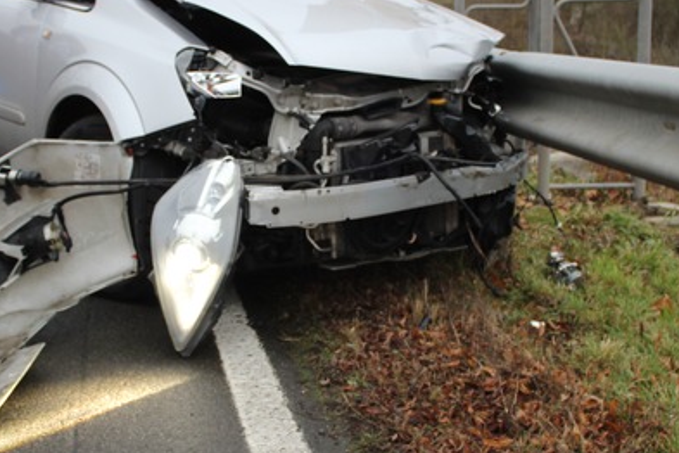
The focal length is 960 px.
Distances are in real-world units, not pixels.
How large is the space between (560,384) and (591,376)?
0.21 meters

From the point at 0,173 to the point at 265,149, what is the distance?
40.6 inches

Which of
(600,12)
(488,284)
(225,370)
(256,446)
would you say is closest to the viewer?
(256,446)

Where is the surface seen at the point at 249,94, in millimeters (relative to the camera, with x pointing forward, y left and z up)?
(3875, 364, 534)

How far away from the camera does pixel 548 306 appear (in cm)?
432

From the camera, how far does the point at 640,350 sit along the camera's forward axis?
3824 mm

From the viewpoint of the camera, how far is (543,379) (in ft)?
11.3

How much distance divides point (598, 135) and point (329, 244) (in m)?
1.12

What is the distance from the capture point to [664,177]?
327 cm

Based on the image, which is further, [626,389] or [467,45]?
[467,45]

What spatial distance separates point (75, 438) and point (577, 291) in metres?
2.43

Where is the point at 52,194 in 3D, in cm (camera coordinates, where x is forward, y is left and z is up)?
(346, 105, 12)

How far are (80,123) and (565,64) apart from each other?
206 centimetres

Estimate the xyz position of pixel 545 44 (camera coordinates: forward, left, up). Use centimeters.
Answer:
(587, -123, 109)

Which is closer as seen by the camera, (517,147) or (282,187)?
(282,187)

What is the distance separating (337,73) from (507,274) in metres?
1.42

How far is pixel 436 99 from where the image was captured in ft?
13.5

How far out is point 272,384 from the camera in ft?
11.8

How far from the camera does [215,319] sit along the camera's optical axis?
3265 mm

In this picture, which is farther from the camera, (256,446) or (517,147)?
(517,147)

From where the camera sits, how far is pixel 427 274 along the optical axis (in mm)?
4568

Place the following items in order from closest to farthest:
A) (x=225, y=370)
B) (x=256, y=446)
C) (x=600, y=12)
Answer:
(x=256, y=446) → (x=225, y=370) → (x=600, y=12)

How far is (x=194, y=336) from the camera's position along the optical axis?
10.4ft
